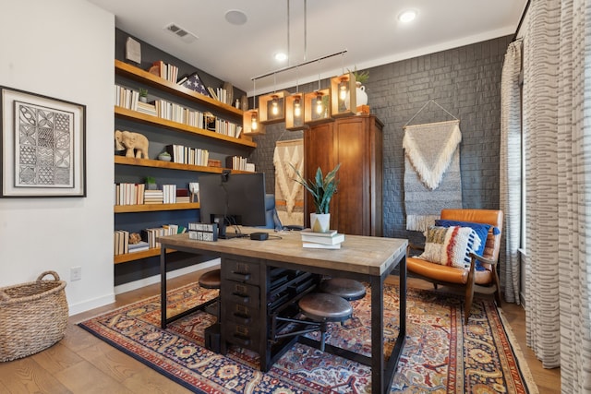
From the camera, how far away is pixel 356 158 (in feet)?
11.2

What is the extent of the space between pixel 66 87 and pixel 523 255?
4.63m

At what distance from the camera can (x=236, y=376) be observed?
1.62 metres

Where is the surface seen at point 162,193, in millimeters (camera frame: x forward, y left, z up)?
(3307, 1643, 45)

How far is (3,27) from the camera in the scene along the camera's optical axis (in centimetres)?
213

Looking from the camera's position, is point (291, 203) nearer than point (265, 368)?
No

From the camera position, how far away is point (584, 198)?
1081 mm

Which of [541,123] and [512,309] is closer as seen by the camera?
[541,123]

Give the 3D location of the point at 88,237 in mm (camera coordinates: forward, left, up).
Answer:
(2607, 2012, -394)

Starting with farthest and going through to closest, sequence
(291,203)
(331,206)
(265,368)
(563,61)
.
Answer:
(291,203)
(331,206)
(265,368)
(563,61)

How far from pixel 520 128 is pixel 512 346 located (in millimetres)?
2060

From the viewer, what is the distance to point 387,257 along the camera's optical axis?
1.43 meters

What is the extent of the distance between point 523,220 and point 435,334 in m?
1.66

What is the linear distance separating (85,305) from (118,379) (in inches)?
53.7

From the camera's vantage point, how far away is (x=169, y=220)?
3.62 meters

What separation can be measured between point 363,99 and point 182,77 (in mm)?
2540

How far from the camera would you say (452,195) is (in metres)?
3.31

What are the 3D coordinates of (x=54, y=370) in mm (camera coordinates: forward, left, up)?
(1689, 1519, -1092)

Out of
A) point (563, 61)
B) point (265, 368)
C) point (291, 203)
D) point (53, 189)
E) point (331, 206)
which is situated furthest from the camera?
point (291, 203)

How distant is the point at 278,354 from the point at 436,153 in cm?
294

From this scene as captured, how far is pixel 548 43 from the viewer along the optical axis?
1.59 m

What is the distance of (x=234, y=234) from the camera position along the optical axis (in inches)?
87.2

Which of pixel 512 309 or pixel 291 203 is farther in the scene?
pixel 291 203
